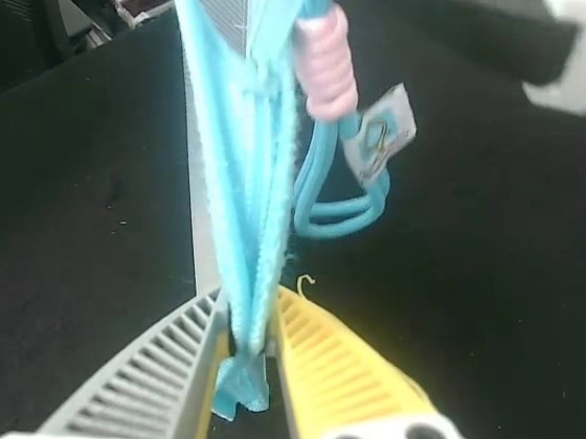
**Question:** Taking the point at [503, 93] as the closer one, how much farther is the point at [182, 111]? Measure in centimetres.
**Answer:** 7.0 cm

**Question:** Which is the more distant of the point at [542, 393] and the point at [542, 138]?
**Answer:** the point at [542, 138]

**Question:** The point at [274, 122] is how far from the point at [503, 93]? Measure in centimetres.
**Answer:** 28.4 cm

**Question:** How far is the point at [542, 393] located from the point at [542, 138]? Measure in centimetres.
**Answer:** 16.6 cm

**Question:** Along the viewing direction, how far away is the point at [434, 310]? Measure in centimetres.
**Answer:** 27.0 cm

